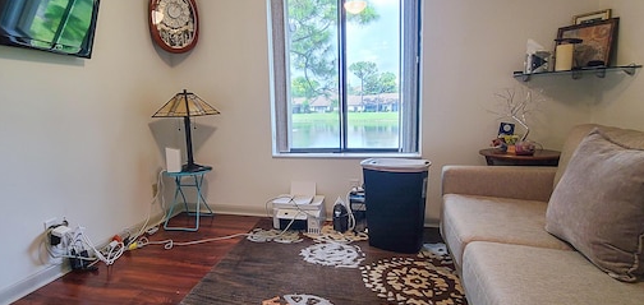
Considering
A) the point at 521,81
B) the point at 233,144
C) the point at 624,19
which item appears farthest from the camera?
the point at 233,144

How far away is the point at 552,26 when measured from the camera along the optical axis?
2541mm

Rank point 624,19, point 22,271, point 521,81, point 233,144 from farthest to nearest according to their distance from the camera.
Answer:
point 233,144
point 521,81
point 624,19
point 22,271

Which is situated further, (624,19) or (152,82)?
(152,82)

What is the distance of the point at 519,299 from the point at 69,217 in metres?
2.47

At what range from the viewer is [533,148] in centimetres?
239

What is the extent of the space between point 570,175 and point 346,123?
180cm

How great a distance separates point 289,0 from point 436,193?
6.82ft

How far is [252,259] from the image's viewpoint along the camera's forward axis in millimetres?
2259

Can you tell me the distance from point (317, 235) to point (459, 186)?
1101 millimetres

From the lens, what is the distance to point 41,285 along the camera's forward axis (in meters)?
1.90

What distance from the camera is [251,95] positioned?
302 cm

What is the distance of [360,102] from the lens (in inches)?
120

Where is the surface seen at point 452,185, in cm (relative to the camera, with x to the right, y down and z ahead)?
(81, 21, 222)

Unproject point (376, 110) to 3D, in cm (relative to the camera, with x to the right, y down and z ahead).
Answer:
(46, -37, 303)

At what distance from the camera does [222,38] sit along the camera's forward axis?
2989 millimetres

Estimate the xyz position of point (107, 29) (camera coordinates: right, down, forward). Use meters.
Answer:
(-1.58, -0.90, 2.37)

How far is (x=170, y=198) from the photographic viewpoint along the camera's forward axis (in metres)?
3.16

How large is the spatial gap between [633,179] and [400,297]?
1.09 m

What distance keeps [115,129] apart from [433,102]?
2.47m

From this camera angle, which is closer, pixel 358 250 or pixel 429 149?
pixel 358 250

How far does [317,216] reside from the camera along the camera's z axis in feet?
8.97

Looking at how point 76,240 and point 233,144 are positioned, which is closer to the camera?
point 76,240
